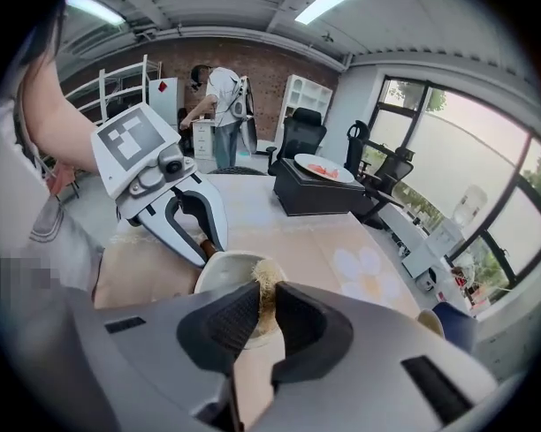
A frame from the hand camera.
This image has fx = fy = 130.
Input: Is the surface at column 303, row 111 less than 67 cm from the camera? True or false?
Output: False
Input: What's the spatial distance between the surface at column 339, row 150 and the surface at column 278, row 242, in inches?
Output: 121.3 in
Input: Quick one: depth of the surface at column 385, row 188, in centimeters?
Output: 137.2 cm
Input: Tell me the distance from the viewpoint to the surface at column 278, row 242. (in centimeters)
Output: 24.6 cm
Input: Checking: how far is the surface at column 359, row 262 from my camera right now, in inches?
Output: 9.5 in
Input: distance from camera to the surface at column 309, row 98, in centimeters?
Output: 225.0 cm
